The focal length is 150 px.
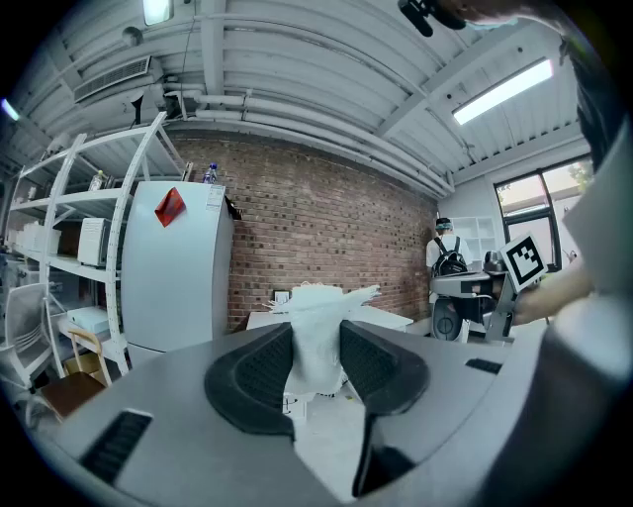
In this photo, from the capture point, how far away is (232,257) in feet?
3.82

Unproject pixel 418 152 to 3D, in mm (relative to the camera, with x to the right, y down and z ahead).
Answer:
(1630, -1593, 1862)

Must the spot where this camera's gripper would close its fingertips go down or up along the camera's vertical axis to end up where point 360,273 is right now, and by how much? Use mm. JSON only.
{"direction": "down", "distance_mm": 189}

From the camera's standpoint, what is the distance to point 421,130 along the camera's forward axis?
1.46 meters

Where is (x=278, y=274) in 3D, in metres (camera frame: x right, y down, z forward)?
(-0.344, 0.201, 1.294)

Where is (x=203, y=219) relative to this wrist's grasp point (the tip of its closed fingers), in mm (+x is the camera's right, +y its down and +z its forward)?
(-539, -207, 480)

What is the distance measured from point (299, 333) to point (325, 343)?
0.074 feet

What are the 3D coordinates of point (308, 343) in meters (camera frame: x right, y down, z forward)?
(-0.007, 0.071, 0.106)

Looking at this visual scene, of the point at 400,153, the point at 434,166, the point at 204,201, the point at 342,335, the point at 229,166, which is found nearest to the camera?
the point at 342,335

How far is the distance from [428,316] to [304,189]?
2769mm

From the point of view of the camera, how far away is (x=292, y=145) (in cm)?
147.0

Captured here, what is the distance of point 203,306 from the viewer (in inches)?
22.20

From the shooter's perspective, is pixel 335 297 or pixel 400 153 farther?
pixel 400 153

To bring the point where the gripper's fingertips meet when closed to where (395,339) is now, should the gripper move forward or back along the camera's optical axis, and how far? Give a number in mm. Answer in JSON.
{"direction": "back", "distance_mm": 33}

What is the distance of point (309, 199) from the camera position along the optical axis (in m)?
1.47

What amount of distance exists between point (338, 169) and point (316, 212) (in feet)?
2.20

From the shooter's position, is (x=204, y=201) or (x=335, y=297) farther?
(x=204, y=201)

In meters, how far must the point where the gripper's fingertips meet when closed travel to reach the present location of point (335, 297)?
0.02

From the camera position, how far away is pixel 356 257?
1.62 metres

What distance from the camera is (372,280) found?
5.494 feet

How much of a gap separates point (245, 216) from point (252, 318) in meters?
0.86

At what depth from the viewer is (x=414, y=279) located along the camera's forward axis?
1.99 meters

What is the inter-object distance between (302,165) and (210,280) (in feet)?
4.70

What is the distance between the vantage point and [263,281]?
124.0 centimetres

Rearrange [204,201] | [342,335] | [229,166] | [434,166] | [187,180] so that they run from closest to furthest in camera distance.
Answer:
[342,335], [204,201], [187,180], [229,166], [434,166]

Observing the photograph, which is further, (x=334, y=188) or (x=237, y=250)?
(x=334, y=188)

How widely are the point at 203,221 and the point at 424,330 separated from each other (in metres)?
3.10
